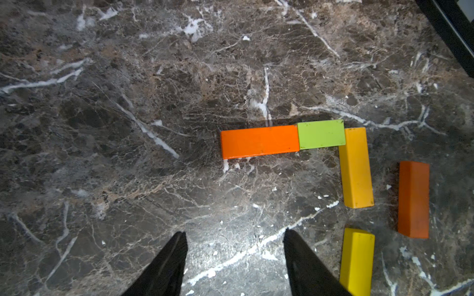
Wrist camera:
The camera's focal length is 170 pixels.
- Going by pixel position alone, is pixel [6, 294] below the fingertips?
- Yes.
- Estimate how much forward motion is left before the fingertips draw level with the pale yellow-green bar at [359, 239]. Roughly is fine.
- The forward distance from the fingertips along the tool axis to the pale yellow-green bar at [359, 239] is 6cm.
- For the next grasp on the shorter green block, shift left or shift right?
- To center on the shorter green block, the arm must translate right.
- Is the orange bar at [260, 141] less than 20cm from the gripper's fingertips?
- yes
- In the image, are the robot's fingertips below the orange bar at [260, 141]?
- Yes.
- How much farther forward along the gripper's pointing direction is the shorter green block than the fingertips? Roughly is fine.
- Along the tool axis, the shorter green block sits beyond the tool tip by 12cm.
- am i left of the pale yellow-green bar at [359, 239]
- yes
